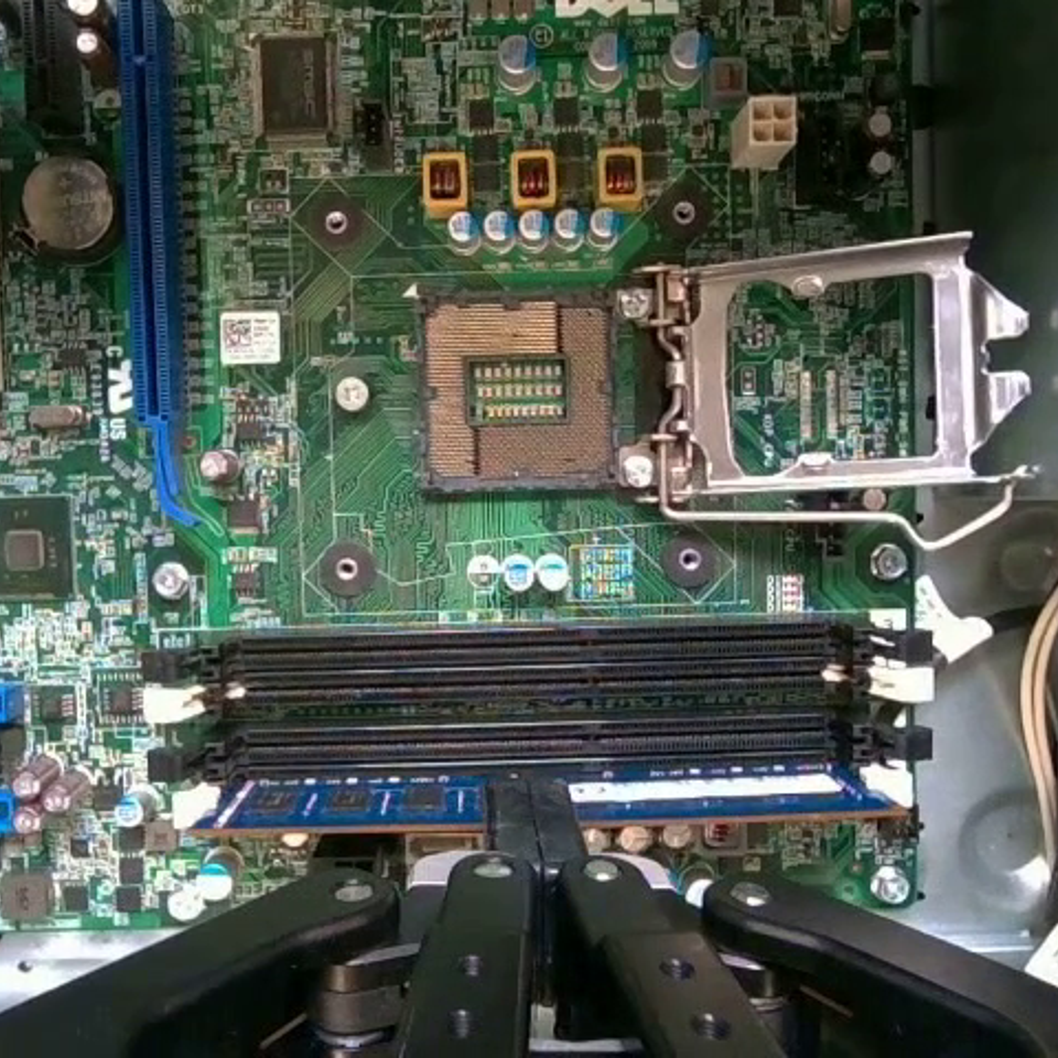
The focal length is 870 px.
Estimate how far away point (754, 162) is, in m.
0.184
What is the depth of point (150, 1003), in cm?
8.5
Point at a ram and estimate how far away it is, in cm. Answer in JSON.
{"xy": [730, 796], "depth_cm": 17.2}
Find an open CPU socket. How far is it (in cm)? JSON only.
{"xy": [521, 397], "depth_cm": 18.9}
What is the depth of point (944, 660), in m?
0.189
